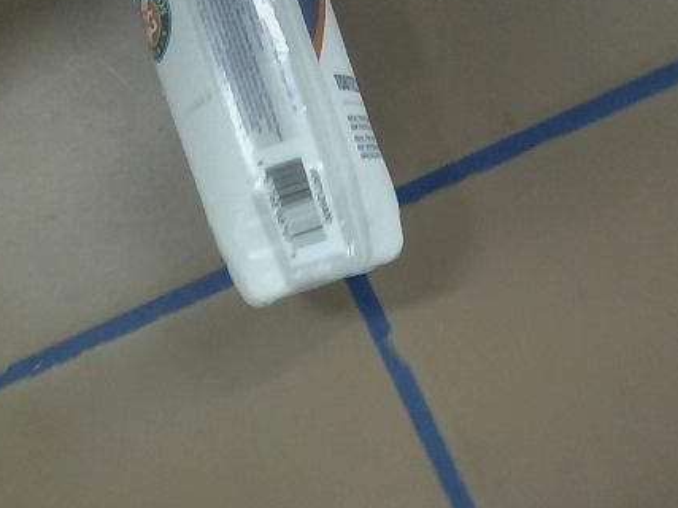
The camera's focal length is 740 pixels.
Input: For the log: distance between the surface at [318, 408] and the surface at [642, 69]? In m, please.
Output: 0.208 meters.
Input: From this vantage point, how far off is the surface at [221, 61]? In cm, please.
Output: 26.7 centimeters.
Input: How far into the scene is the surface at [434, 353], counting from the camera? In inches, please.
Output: 13.0 inches.
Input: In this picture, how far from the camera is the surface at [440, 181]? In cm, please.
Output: 33.0 centimeters.
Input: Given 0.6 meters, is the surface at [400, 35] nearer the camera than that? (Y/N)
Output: Y.
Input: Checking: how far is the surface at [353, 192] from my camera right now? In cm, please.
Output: 26.4 centimeters.
